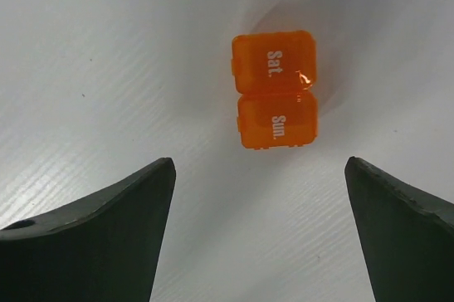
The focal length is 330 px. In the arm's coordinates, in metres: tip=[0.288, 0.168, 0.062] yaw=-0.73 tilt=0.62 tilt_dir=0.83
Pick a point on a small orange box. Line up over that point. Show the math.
Small orange box: at (271, 62)
Spot straight below the gripper: (259, 148)
Gap right in the image: about 0.007 m
Gap up in the image: about 0.045 m
Image right, in the arm's axes = (cos(yaw), sin(yaw)) = (cos(-0.73), sin(-0.73)) = (0.745, -0.667)
Image up, in the arm's axes = (-sin(yaw), cos(yaw)) = (0.667, 0.745)
Move = gap right * image right + gap up * image up = 0.007 * (0.745, -0.667) + 0.045 * (0.667, 0.745) = (0.035, 0.029) m
New position = tip + move = (0.288, 0.168) + (0.035, 0.029) = (0.323, 0.197) m
Distance to move = sqrt(0.035^2 + 0.029^2) = 0.045 m
Lined up already (within 0.02 m)? 0.045 >= 0.02, so no
